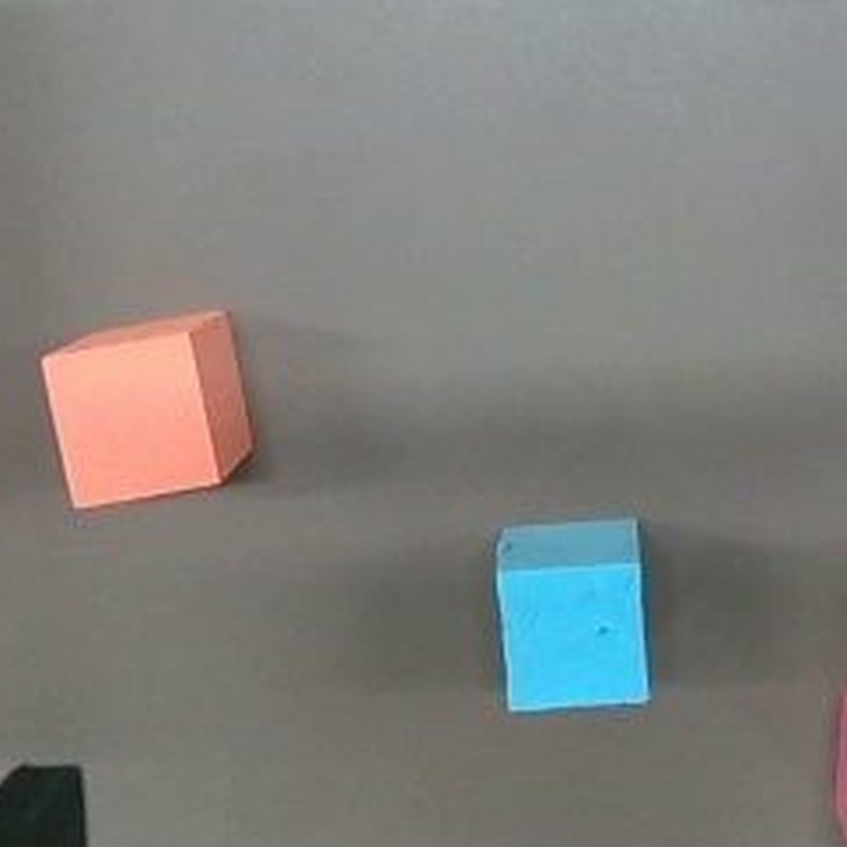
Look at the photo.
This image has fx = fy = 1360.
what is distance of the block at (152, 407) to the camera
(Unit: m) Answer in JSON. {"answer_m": 0.528}
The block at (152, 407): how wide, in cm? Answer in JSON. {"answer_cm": 7.6}
